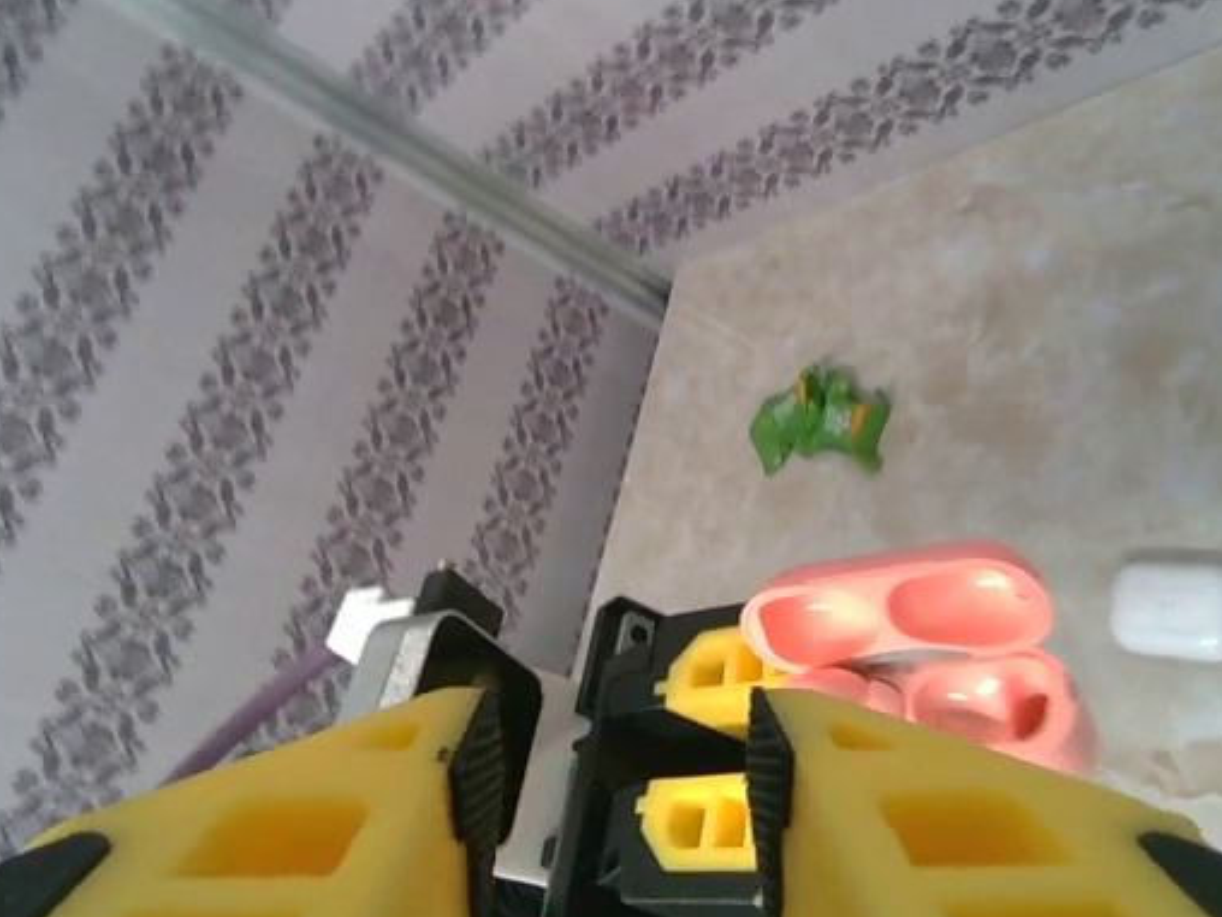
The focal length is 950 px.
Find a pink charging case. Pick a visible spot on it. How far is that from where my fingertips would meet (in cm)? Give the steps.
Where the fingertips would meet: at (627, 733), depth ~ 9.3 cm
Pink charging case: at (970, 600), depth ~ 17.7 cm
Forward = object depth - fingertip depth = 17.7 - 9.3 = 8.4 cm
Right of the fingertips ~ 6.5 cm
Down from the fingertips ~ 0.7 cm
Straight-line distance = sqrt(forward**2 + right**2 + down**2) = sqrt(8.4**2 + 6.5**2 + 0.7**2) = 10.6 cm
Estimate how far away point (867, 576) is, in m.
0.181
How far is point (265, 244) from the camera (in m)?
0.793
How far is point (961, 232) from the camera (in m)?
0.684
